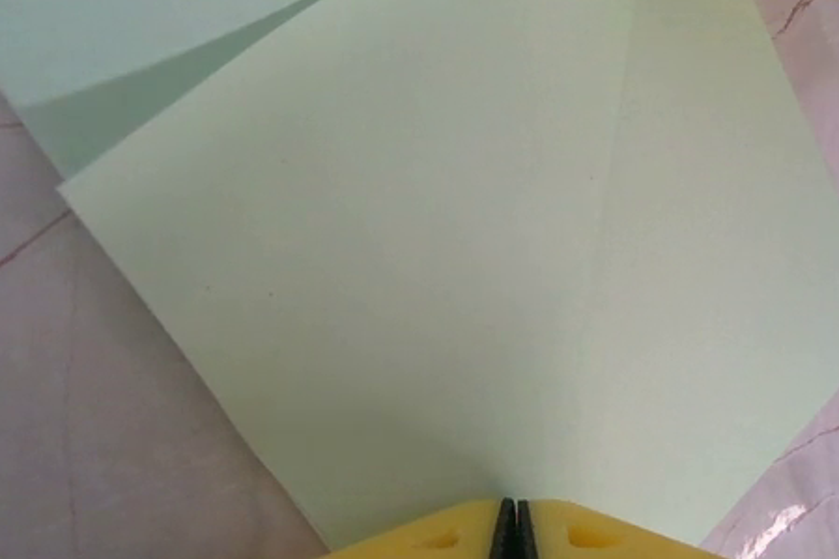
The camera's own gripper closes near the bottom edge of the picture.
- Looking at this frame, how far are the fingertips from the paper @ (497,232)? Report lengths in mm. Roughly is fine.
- around 38 mm
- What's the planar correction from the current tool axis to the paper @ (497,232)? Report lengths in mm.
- 2 mm to the left, then 34 mm up
